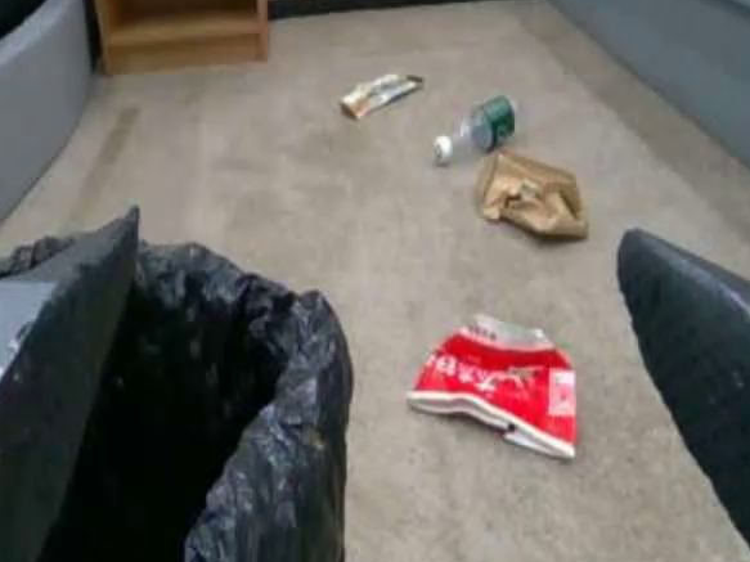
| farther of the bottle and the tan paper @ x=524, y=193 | the bottle |
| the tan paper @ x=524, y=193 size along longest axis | 6.2 inches |
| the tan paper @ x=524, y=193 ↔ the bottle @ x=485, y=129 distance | 7.8 inches |
